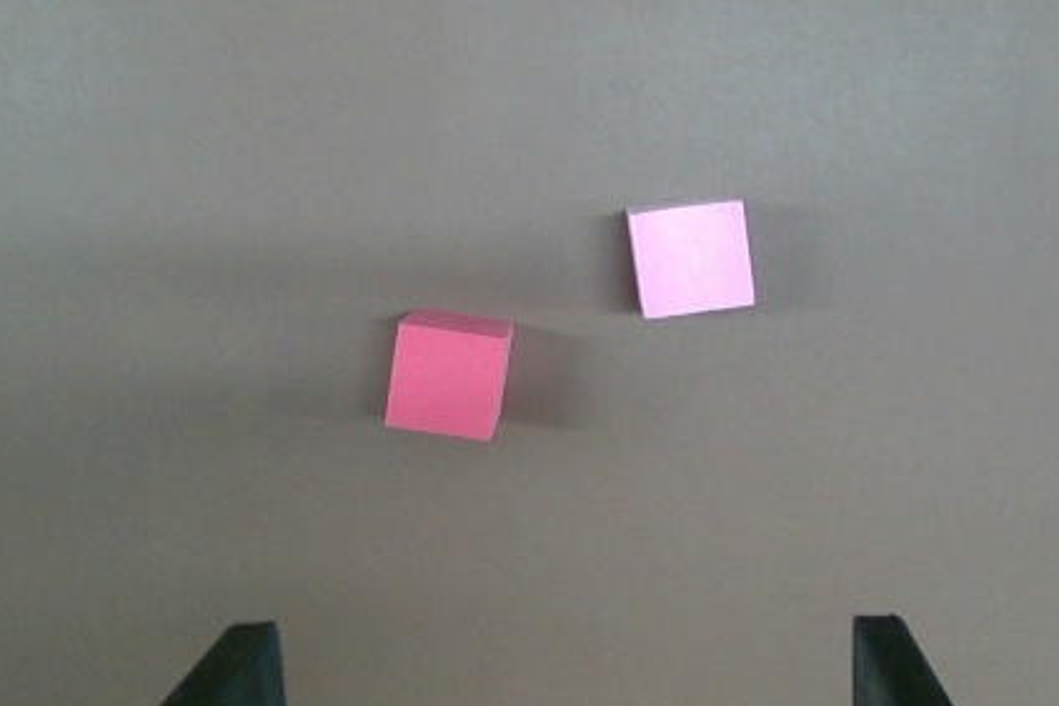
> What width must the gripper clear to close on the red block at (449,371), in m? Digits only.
0.064
